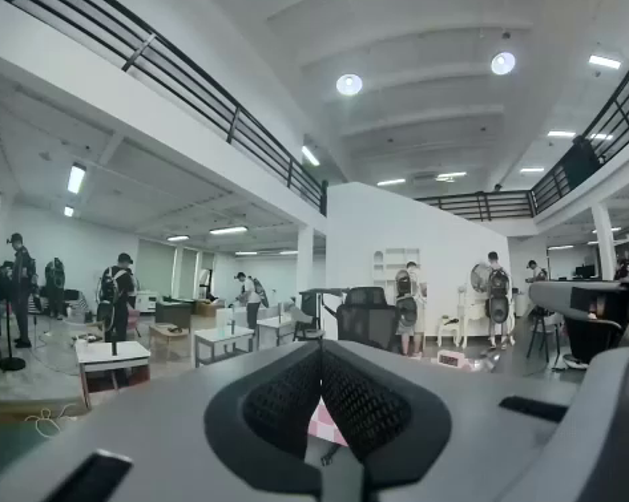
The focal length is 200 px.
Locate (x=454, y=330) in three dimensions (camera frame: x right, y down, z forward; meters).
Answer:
(2.765, 1.613, 3.409)

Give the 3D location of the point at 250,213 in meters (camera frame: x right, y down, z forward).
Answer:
(-1.372, -0.807, 4.158)

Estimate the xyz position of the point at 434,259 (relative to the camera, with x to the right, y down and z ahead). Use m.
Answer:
(2.480, 0.200, 3.808)

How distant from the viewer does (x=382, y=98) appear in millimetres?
4813

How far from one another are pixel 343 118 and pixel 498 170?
24.014 ft

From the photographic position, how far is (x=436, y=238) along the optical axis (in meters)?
3.85

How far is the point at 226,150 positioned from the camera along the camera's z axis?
87.34 inches

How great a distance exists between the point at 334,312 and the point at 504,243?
3823 mm

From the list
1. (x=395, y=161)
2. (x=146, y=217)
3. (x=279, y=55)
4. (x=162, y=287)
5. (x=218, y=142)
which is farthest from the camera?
(x=395, y=161)

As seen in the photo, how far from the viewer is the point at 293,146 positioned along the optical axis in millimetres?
4329

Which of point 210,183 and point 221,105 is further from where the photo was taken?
point 210,183

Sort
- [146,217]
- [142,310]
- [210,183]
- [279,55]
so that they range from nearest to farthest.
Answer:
[210,183]
[279,55]
[146,217]
[142,310]

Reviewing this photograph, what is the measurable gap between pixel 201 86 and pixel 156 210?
313.3 cm

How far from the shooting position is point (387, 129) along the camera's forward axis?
595.6 cm

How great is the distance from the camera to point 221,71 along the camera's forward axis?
90.63 inches

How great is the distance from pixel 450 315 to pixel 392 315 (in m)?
3.06

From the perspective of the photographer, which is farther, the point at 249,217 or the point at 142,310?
the point at 142,310

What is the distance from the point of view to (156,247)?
5.94 meters

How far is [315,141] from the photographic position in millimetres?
5122

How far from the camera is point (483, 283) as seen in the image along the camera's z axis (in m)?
3.19

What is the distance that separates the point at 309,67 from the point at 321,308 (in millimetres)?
5684

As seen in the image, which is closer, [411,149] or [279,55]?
[279,55]

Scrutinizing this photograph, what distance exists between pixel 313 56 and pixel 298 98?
4.071 ft
